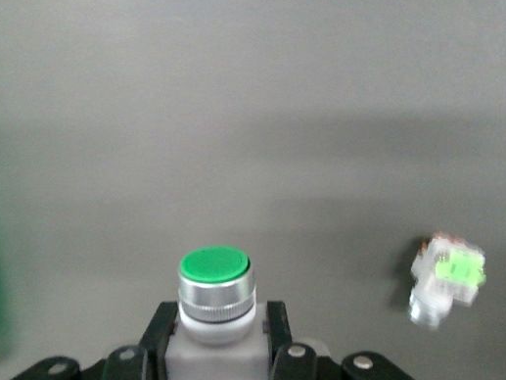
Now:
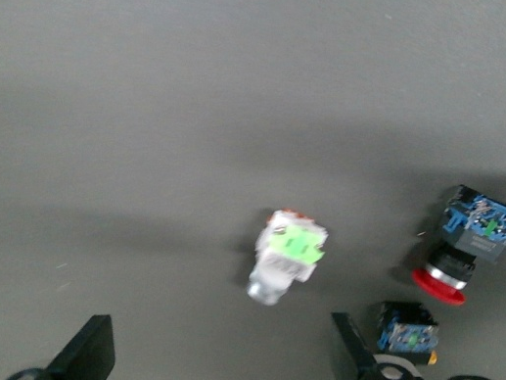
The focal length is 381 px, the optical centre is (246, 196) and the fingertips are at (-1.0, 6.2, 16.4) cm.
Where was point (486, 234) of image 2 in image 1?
out of view
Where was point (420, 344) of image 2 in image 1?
out of view
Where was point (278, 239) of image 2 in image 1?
[442, 266]
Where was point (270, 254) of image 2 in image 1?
[436, 280]
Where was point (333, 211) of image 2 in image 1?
[482, 232]
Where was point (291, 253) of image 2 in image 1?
[456, 278]
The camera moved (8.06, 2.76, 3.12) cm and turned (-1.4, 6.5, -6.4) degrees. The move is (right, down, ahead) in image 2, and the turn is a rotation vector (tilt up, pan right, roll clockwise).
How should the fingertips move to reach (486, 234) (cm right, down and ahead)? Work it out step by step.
Match in image 1: out of view, so can't triangulate
Depth by eye ≈ 24.7 cm
Right of the camera ≈ 15.8 cm
Down from the camera ≈ 2.5 cm
Offset = (right, down, depth) − fingertips = (15.8, 2.5, 24.7) − (-1.0, 6.2, 16.4) = (16.8, -3.7, 8.3) cm
Between the fingers? no
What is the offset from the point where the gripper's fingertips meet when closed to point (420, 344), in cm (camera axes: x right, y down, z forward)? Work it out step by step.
Match in image 1: out of view, so can't triangulate
Depth by eye ≈ 28.4 cm
Right of the camera ≈ 13.1 cm
Down from the camera ≈ 11.2 cm
Offset = (right, down, depth) − fingertips = (13.1, 11.2, 28.4) − (-1.0, 6.2, 16.4) = (14.1, 5.0, 12.0) cm
Between the fingers? no
